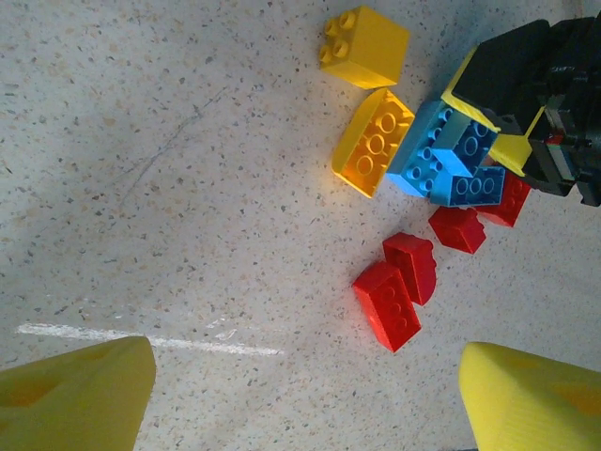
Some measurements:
(1) For this image, determine the depth of the orange brick seen at <374, 141>. In cm, please. Return JSON.
Solution: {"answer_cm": 23.8}
(2) How far back from the lens is the surface at <579, 136>? In cm, please. Return JSON.
Solution: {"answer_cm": 18.6}
(3) Out of the surface at <433, 289> and the surface at <228, 322>, which is closer in? Return JSON.
Solution: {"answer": "surface at <228, 322>"}
(4) Please give distance of the surface at <340, 280> from the surface at <181, 189>. In cm, please. Return JSON.
Solution: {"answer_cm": 13.3}
(5) Looking at this photo, what's the depth of the yellow brick seen at <363, 42>? In cm, please. Return JSON.
Solution: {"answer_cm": 20.5}
(6) Range to the surface at <340, 280>? In cm, please. Return JSON.
Solution: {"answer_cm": 27.3}
(7) Say the depth of the surface at <525, 341>. In cm, please. Return JSON.
Solution: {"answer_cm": 42.0}
